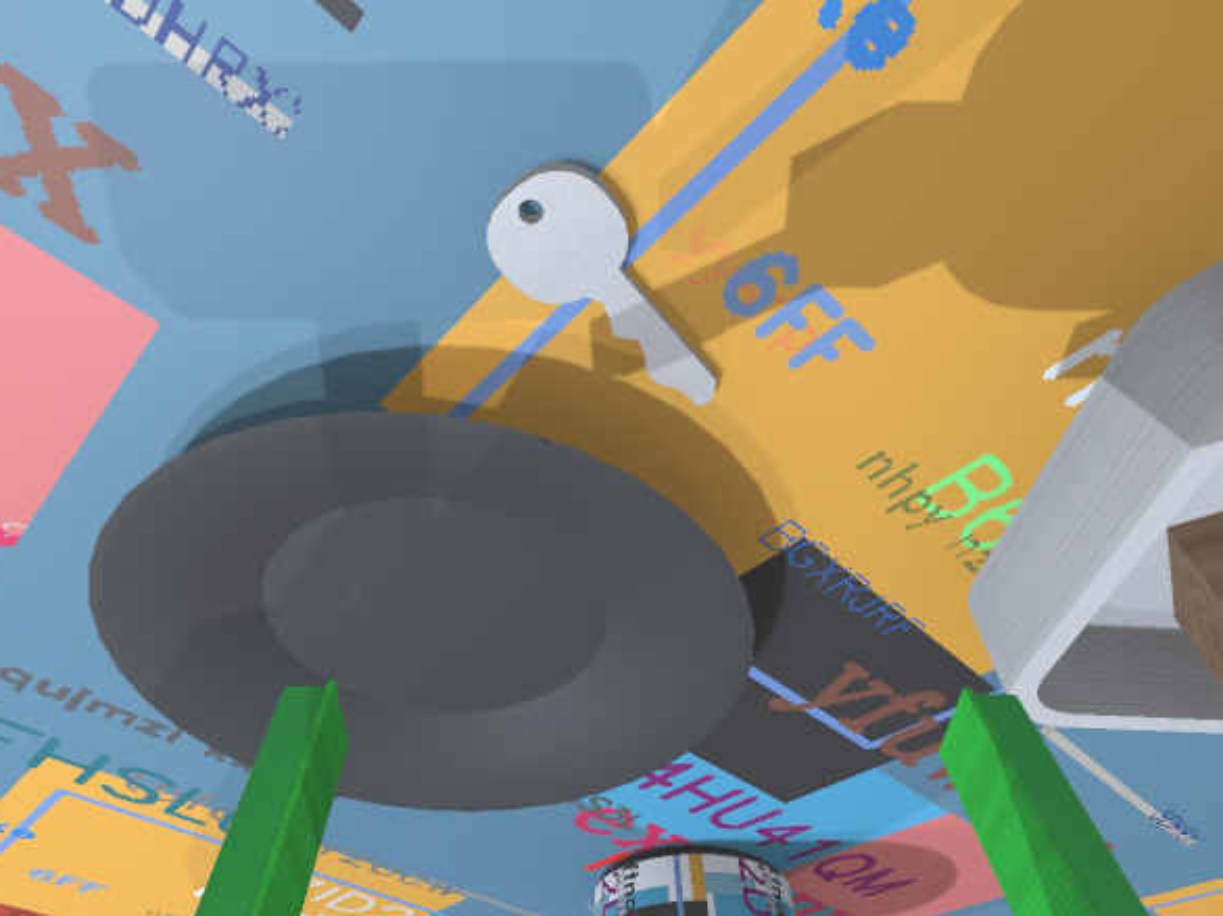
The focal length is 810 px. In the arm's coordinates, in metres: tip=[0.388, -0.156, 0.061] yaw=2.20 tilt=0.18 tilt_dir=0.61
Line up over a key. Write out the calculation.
Key: at (587, 266)
Where the gripper would land: (622, 386)
Offset right in the picture ≈ -0.008 m
Offset up in the picture ≈ 0.027 m
Picture right, in the arm's axes = (cos(yaw), sin(yaw)) = (cos(2.20), sin(2.20)) = (-0.589, 0.808)
Picture up, in the arm's axes = (-sin(yaw), cos(yaw)) = (-0.808, -0.589)
Move = offset right × picture right + offset up × picture up = -0.008 × (-0.589, 0.808) + 0.027 × (-0.808, -0.589) = (-0.017, -0.022) m
Goal = tip + move = (0.388, -0.156) + (-0.017, -0.022) = (0.371, -0.178) m
Distance to move = √((-0.017)² + (-0.022)²) = 0.028 m
Lined up before moving (within 0.02 m)? 0.028 ≥ 0.02, so no
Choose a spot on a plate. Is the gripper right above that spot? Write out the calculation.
Plate: at (424, 606)
Where the gripper would land: (622, 386)
Offset right in the picture ≈ -0.045 m
Offset up in the picture ≈ -0.061 m
Picture right, in the arm's axes = (cos(yaw), sin(yaw)) = (cos(2.20), sin(2.20)) = (-0.589, 0.808)
Picture up, in the arm's axes = (-sin(yaw), cos(yaw)) = (-0.808, -0.589)
Move = offset right × picture right + offset up × picture up = -0.045 × (-0.589, 0.808) + (-0.061) × (-0.808, -0.589) = (0.076, 0.000) m
Goal = tip + move = (0.388, -0.156) + (0.076, 0.000) = (0.464, -0.156) m
Distance to move = √(0.076² + 0.000²) = 0.076 m
Lined up (within 0.02 m)? 0.076 ≥ 0.02, so no
